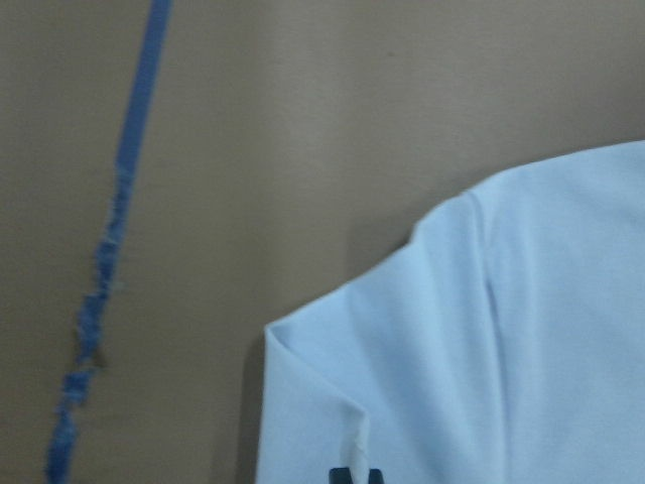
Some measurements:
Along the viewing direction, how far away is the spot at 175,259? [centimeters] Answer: Roughly 19.9 centimeters from the viewpoint.
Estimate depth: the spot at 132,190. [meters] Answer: It's roughly 0.204 meters from the lens.
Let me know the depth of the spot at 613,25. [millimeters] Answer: Around 264 millimeters.
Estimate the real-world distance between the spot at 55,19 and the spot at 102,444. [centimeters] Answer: I get 19.0 centimeters.
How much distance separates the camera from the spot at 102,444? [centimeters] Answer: Maybe 17.8 centimeters.
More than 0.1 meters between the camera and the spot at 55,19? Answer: Yes.
